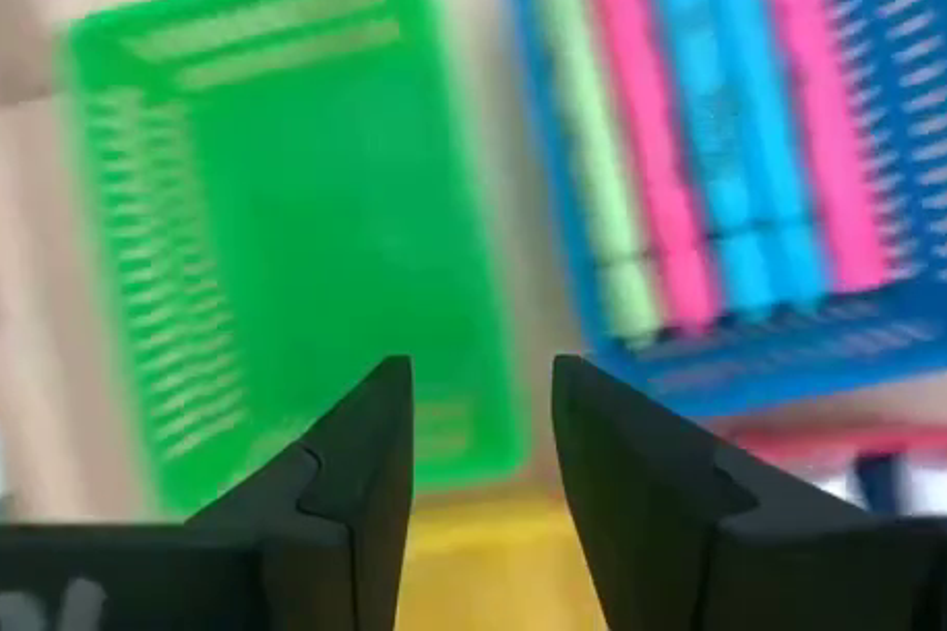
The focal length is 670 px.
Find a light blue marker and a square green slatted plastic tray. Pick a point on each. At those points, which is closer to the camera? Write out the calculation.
Light blue marker: at (772, 141), depth ≈ 21.0 cm
Square green slatted plastic tray: at (276, 178), depth ≈ 24.7 cm
Depths: 21.0 < 24.7
Closer: light blue marker
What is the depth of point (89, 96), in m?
0.20
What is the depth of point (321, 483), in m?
0.07
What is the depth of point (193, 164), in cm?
24.8
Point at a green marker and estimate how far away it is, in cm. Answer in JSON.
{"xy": [615, 220], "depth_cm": 21.4}
